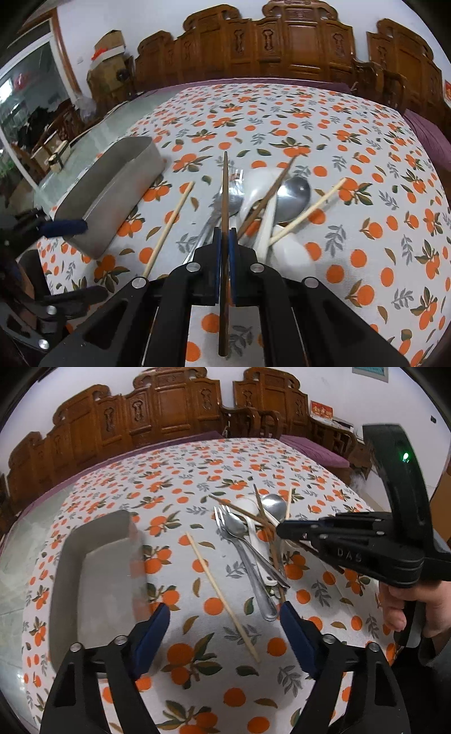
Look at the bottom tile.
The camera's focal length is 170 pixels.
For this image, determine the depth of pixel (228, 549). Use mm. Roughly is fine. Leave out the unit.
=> 232
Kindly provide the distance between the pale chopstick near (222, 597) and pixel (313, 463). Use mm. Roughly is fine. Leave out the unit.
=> 532
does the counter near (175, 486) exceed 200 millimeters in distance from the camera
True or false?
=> true
